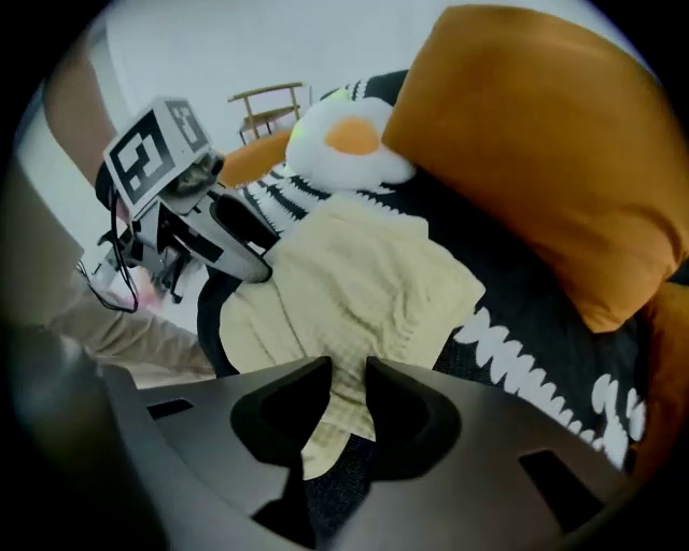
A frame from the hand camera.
Tell me how far into the scene the surface at (376,183) sits, measured from the camera. Measure in cm. 31.7 centimetres
If I'm looking through this camera, how far away is the surface at (258,379) (cm)? 5.9 centimetres
Which has more distance from the camera: the surface at (225,165) or the surface at (427,222)? the surface at (225,165)
